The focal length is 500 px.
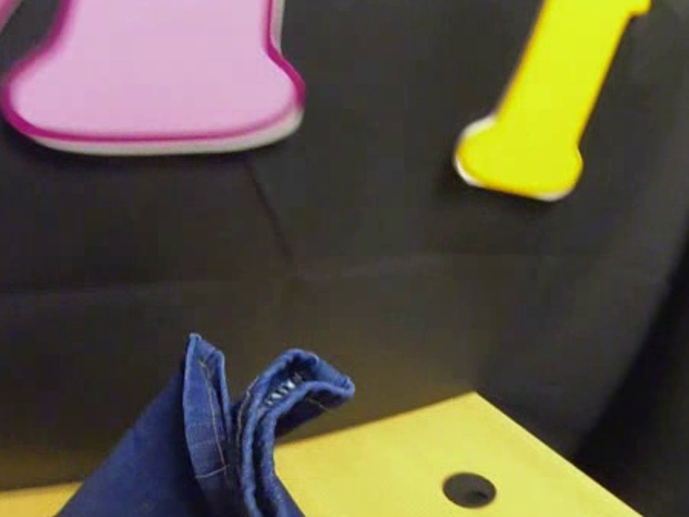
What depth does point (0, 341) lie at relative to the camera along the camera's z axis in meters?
0.234

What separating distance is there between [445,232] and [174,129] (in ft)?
0.719

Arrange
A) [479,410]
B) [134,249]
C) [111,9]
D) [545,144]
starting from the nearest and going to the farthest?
[111,9]
[134,249]
[545,144]
[479,410]

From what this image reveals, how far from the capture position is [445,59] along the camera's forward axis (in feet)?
0.950

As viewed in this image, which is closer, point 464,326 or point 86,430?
point 86,430

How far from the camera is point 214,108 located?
0.744 feet

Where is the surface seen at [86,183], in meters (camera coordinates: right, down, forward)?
(-0.124, -0.046, 0.215)

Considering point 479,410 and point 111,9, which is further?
point 479,410

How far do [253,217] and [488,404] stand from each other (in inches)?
16.12

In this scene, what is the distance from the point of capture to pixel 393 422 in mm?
494

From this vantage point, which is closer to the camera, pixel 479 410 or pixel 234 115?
pixel 234 115

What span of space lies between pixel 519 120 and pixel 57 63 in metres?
0.304

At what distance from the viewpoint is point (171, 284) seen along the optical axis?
276 millimetres

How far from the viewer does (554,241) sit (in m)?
0.440

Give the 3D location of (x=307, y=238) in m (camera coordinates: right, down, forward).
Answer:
(-0.023, -0.014, 0.307)

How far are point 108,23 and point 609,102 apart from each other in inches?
15.83

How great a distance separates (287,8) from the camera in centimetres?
22.5

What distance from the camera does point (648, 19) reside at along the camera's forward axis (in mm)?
366

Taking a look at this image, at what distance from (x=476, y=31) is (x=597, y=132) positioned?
0.584ft

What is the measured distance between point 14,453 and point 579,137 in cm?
55.3

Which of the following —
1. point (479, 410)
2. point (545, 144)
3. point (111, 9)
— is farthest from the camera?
point (479, 410)

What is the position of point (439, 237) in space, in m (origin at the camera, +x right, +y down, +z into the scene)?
(0.072, -0.019, 0.366)

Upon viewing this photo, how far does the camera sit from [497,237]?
398 millimetres
